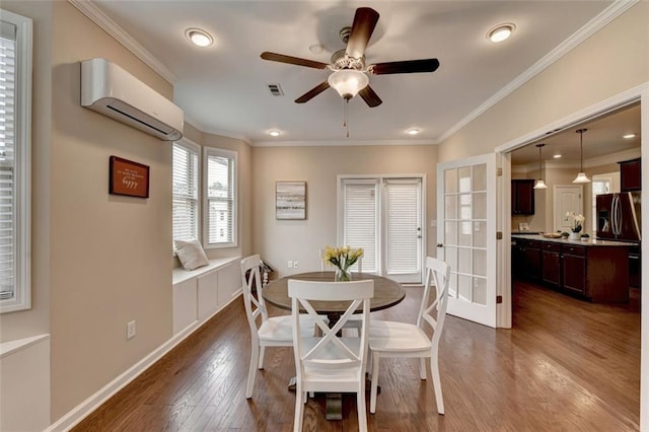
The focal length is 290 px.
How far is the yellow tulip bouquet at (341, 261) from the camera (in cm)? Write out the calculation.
Opposite edges: (322, 255), (363, 255)
True size ~ 31.5 cm
Size in pixels = 363 - 322 = 41 px
Distance = focal length * true size / size in pixels = 290 * 31.5 / 41 = 222.8 cm
